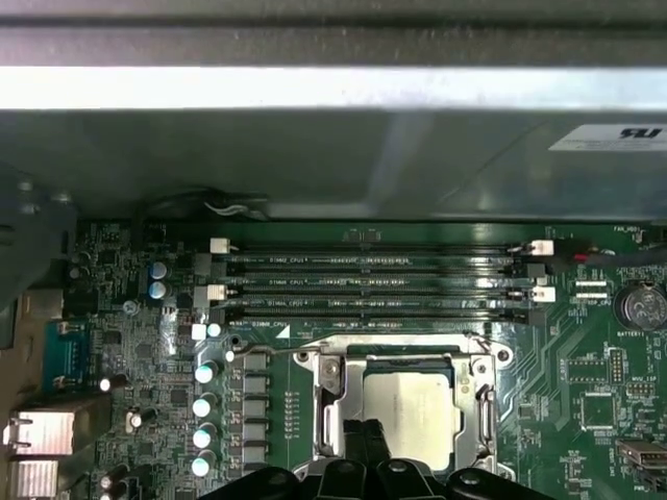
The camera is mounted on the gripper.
Q1. Assess if the spot at (609, 148) is at a larger distance from the camera than the spot at (258, 274).
A1. No.

Q2. Assess if the spot at (475, 102) is at a larger distance from the camera than the spot at (336, 295).
A2. No.

Q3. Assess if the spot at (236, 341) is at a larger distance from the camera than the spot at (124, 196).
A3. Yes.

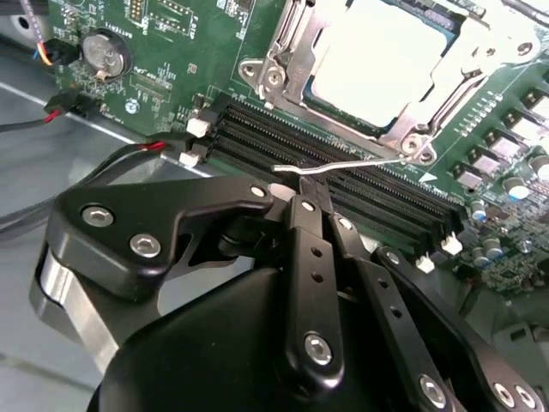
Q4. Assess if the spot at (92, 255) is at a larger distance from the camera than the spot at (158, 61).
A4. No.

Q5. Assess if the spot at (101, 336) is at a larger distance from the camera than the spot at (317, 196).
A5. No.

Q6. Assess if the spot at (57, 93) is at a larger distance from the camera than the spot at (352, 397).
A6. Yes.

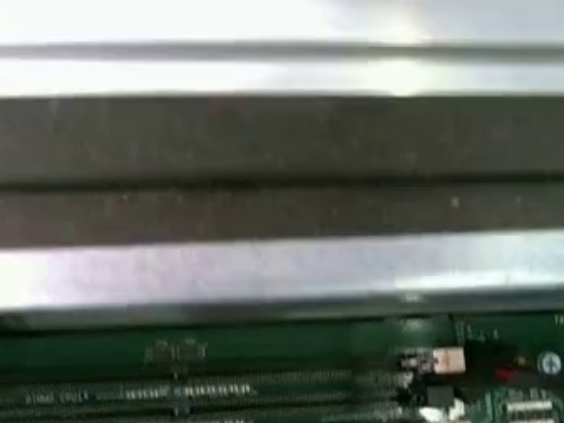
Q7. Assess if the spot at (91, 147) is at a larger distance from the camera than the spot at (313, 392).
A7. No.

